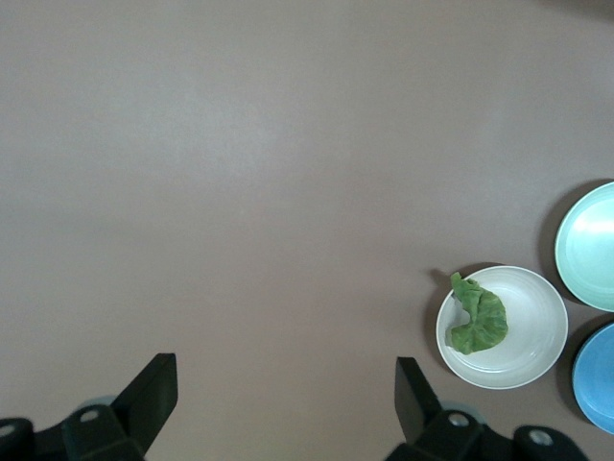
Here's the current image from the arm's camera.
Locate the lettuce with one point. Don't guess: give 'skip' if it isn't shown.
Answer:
[477, 317]
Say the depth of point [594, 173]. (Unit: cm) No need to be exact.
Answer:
55 cm
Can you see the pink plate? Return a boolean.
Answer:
false
